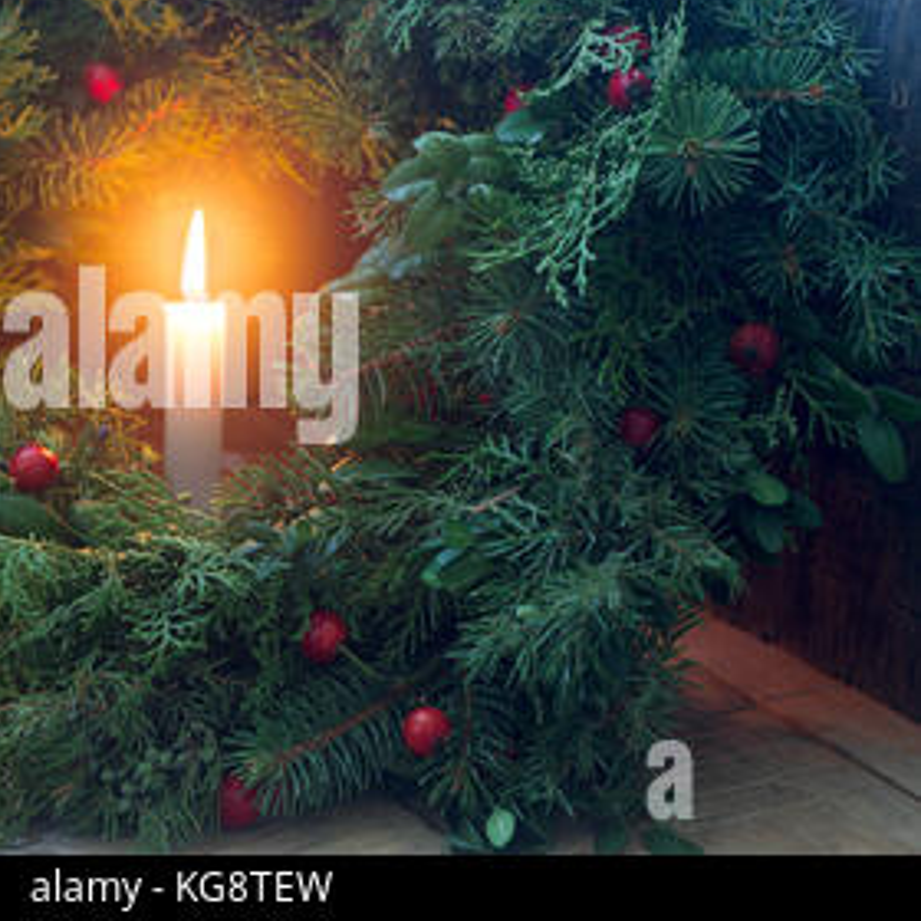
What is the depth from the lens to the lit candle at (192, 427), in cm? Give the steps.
Edges: (196, 208), (194, 500)
Physical size across the line of sight: about 9.1 cm
Apparent size = sqrt((196 - 194)^2 + (500 - 208)^2) = 292 px
Focal length: about 3700 px
Depth = focal length * physical size / apparent size = 3700 * 9.1 / 292 = 115.3 cm
